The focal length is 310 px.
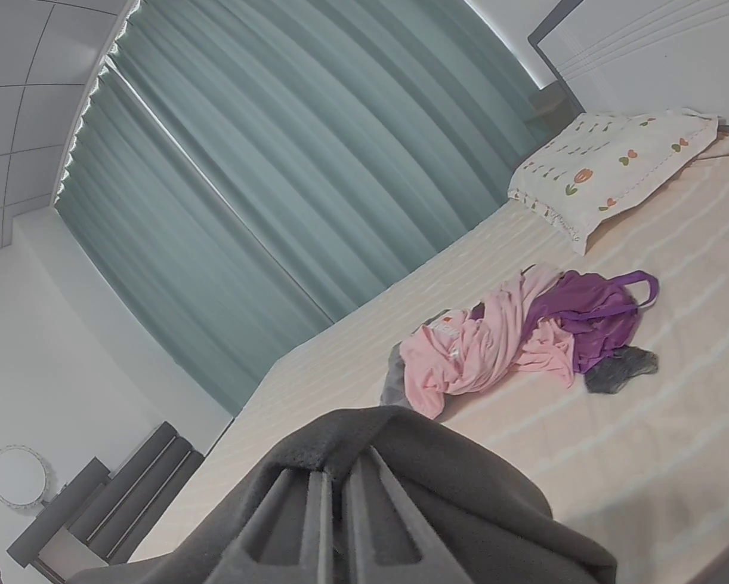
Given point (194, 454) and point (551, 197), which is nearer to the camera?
point (551, 197)

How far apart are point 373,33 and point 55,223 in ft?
10.60

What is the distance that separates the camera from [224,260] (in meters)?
1.94

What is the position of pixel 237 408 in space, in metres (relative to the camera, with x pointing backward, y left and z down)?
(-2.625, 1.169, 1.092)

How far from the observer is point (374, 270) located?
1.77 meters

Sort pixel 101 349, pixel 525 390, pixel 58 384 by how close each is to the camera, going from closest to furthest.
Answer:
pixel 525 390 < pixel 58 384 < pixel 101 349

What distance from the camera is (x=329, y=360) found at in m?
1.18

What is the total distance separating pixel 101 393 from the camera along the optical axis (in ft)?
6.37

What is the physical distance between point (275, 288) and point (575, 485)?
188.0 cm

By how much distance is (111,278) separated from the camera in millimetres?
2279

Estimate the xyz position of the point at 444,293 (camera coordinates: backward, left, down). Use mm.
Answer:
(-938, -246, 5)

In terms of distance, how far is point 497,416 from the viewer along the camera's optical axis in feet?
1.42

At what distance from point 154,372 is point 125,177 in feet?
5.54

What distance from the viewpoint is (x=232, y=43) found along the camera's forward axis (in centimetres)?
133.3

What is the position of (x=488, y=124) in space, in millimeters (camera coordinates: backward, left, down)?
(-1363, -626, -810)

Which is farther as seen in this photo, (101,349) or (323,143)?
(101,349)

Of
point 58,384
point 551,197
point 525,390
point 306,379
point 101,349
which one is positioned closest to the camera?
point 525,390

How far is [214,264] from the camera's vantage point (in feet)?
6.46

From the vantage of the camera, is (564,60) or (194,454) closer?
(564,60)

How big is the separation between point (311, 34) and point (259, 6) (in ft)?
1.23

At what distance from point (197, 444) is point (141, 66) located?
3024mm

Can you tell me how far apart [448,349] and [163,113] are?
2160 mm

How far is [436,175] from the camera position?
1498mm
